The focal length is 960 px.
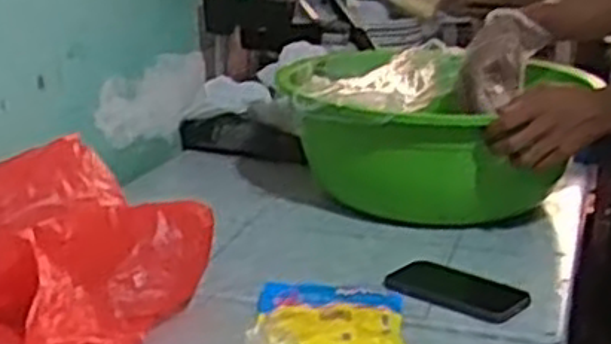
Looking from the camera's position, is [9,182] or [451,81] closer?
[9,182]

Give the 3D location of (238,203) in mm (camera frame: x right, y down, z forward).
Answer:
(-92, 43, 1333)

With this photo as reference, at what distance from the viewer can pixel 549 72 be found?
4.503 feet

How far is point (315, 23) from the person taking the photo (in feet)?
5.634

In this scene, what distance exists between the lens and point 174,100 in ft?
4.968

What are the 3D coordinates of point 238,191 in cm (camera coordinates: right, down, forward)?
(-9.5, 2.8, 137.4)

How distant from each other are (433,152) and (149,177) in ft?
1.496

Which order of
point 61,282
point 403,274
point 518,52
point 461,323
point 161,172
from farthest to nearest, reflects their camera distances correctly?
point 161,172 > point 518,52 > point 403,274 > point 461,323 > point 61,282

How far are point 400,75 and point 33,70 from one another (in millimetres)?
514

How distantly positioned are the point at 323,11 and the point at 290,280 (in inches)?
31.56

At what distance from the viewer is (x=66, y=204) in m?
0.942

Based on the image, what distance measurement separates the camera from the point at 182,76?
1511 millimetres

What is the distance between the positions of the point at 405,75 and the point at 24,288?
76.1 cm

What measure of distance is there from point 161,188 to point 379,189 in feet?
1.053

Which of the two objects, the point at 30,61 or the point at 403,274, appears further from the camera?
the point at 30,61

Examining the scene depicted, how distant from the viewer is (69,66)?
1.234 m

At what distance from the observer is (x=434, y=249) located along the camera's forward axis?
3.589ft

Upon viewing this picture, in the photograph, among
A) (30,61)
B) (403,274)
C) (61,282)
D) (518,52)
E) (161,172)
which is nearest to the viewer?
(61,282)

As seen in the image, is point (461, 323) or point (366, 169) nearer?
point (461, 323)

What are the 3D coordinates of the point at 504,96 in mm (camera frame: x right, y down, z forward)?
(264, -100, 1265)

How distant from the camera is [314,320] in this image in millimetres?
910

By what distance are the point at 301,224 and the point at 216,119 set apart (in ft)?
1.125

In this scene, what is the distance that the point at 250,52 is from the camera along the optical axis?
67.79 inches
